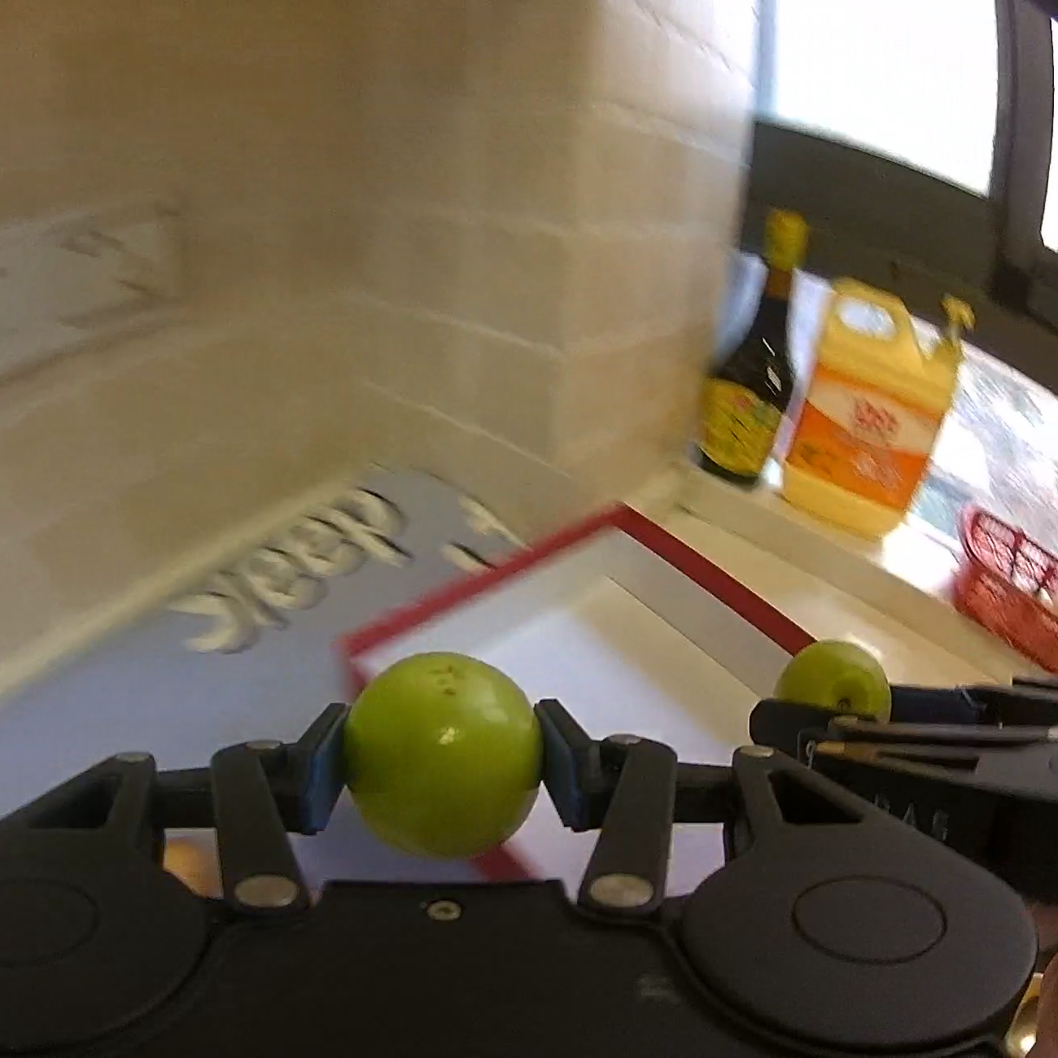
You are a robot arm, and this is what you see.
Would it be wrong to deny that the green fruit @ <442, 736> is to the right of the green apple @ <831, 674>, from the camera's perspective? No
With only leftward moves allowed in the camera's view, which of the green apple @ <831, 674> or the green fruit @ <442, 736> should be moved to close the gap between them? The green apple
